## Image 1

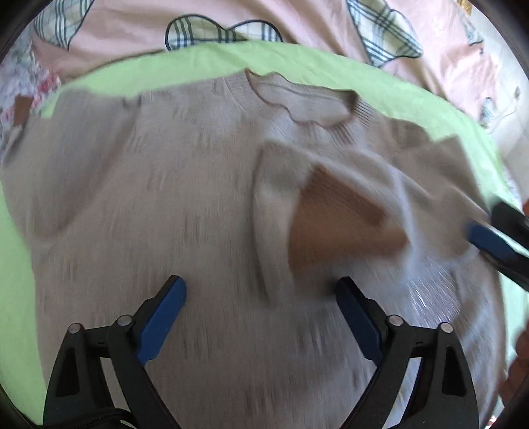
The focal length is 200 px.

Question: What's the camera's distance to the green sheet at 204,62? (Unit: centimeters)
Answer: 23.2 cm from the camera.

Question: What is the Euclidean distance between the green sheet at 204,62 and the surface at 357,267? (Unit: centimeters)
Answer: They're about 32.9 cm apart.

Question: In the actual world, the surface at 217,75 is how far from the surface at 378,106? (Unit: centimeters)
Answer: My estimate is 25.9 cm.

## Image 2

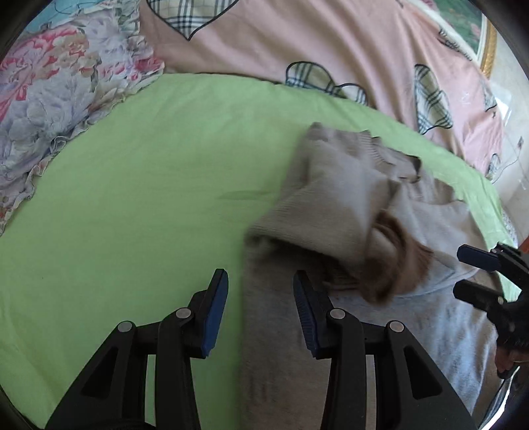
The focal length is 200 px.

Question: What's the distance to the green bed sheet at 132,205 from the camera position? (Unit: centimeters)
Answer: Roughly 17.1 cm from the viewpoint.

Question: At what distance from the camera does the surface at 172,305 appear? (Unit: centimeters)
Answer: Roughly 13.1 cm from the viewpoint.

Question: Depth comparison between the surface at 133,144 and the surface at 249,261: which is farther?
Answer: It would be the surface at 133,144.

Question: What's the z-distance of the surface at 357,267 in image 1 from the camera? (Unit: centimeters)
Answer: 12.8 cm from the camera.

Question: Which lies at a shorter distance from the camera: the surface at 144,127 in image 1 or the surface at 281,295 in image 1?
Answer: The surface at 281,295 in image 1 is closer to the camera.

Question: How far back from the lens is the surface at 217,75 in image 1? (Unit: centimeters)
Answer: Looks like 22.3 cm.

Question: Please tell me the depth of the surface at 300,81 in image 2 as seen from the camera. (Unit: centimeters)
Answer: The surface at 300,81 in image 2 sits about 37.7 cm away.

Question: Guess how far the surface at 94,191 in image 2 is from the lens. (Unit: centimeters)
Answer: 16.9 cm from the camera.

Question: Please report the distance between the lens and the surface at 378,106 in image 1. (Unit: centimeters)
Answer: Roughly 25.9 cm.

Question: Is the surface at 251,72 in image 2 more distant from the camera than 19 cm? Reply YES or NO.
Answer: YES.

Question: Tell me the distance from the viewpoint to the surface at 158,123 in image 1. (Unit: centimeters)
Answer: Around 16.8 cm.

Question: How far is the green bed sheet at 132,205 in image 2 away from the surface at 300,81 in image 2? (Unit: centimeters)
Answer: That's roughly 42.4 cm.

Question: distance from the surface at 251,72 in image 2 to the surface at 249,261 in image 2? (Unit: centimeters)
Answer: About 38.5 cm, straight-line.

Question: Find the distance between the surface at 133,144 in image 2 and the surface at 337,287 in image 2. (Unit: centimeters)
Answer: Just about 28.4 cm.

